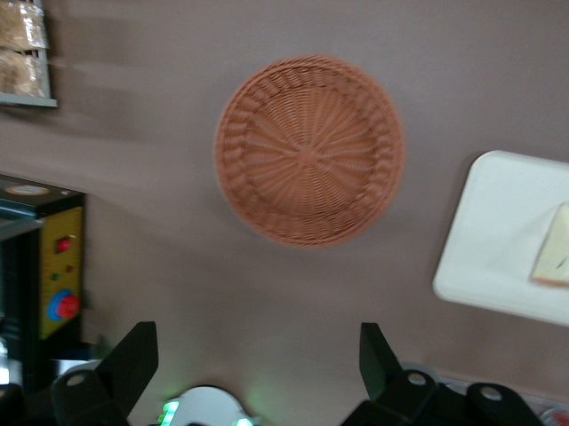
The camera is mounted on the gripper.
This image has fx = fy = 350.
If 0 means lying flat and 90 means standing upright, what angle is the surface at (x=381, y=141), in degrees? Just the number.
55

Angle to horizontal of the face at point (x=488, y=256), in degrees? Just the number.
1

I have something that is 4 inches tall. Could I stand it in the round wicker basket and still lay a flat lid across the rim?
No

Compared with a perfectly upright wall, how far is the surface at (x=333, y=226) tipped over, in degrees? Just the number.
43

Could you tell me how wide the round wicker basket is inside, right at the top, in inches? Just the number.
11

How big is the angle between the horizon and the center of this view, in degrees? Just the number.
75

